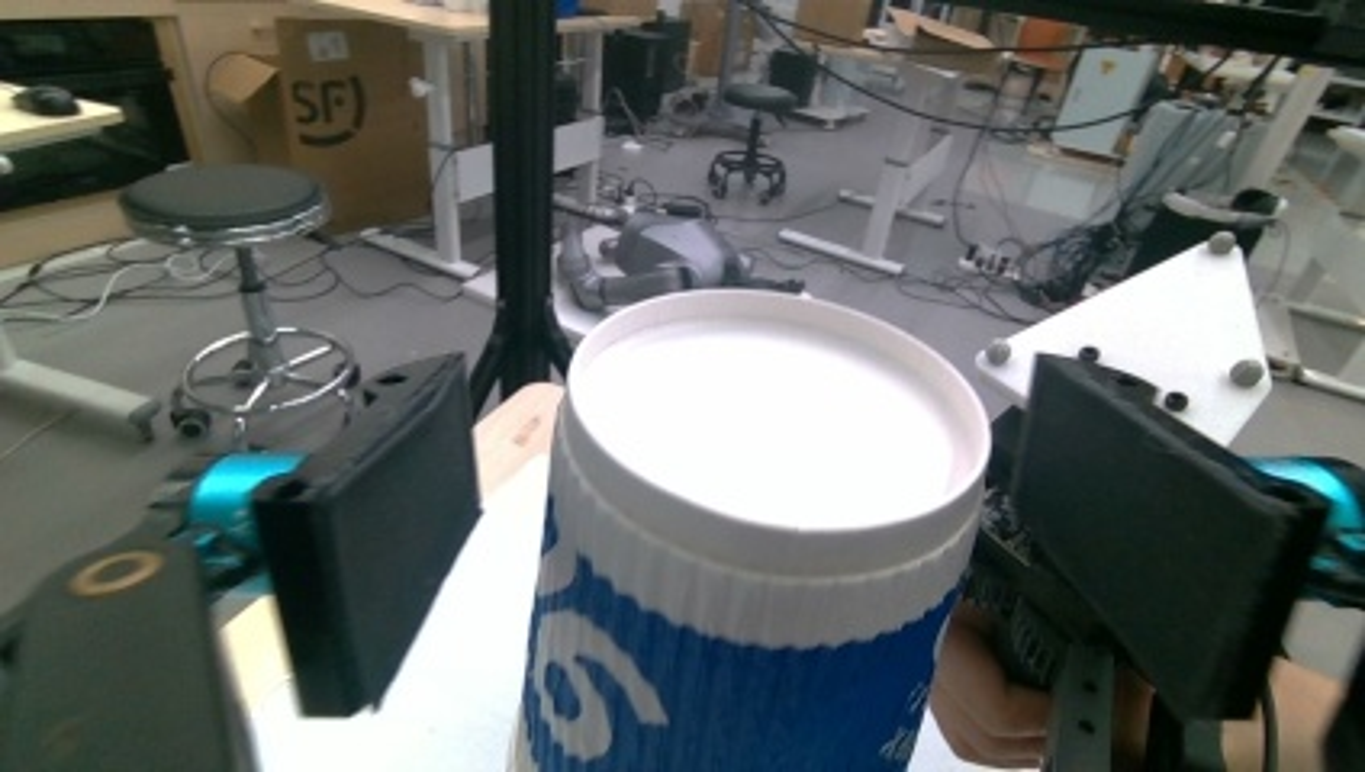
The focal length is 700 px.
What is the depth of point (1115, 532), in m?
0.079
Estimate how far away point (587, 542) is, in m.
0.085
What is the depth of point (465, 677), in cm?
38.9
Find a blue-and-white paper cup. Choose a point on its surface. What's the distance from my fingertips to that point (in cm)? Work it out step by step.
Where the fingertips would meet: pixel (747, 424), depth: about 11.2 cm
Blue-and-white paper cup: pixel (774, 432), depth: about 9.2 cm
Forward = object depth - fingertip depth = 9.2 - 11.2 = -2.0 cm
Right of the fingertips: about 0.2 cm
Down from the fingertips: about 0.0 cm
Distance = sqrt(forward^2 + right^2 + down^2) = sqrt((-2.0)^2 + 0.2^2 + 0.0^2) = 2.0 cm
